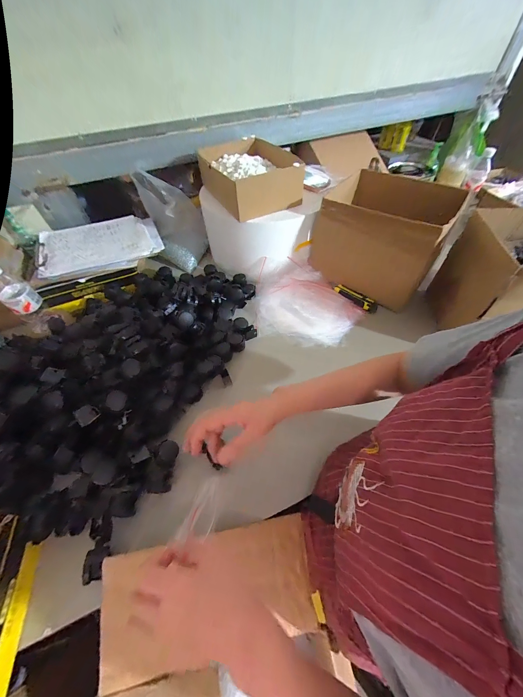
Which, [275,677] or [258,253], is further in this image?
[258,253]

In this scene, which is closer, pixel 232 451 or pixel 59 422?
pixel 232 451

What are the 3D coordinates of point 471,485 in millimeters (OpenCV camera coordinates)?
(150, 98, 180)

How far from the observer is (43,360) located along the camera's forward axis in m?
0.526

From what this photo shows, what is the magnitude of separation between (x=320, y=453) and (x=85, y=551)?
45.2 cm

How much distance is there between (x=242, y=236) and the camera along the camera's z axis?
28.30 inches

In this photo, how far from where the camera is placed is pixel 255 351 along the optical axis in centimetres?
66.7

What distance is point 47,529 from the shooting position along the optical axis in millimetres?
425

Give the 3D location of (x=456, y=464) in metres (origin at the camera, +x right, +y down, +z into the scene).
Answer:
(0.150, 0.089, 0.195)

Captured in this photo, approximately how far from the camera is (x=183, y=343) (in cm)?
60.0

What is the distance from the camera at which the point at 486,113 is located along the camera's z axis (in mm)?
1127

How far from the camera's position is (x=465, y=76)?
3.337 ft

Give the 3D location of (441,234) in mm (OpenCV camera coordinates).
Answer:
(399, -254, 561)

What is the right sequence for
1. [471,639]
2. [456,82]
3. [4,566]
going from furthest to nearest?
1. [456,82]
2. [4,566]
3. [471,639]

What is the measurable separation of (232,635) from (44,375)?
1.764 ft

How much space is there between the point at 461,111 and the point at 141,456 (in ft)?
5.860

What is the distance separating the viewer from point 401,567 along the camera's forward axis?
188 millimetres

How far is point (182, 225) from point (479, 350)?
2.993 feet

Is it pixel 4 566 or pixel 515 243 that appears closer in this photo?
pixel 4 566

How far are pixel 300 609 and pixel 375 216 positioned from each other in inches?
30.29

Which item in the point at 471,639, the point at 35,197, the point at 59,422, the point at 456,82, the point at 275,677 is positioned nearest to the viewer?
the point at 471,639

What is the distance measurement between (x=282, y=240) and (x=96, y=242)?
1.884ft

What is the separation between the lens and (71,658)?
18.48 inches
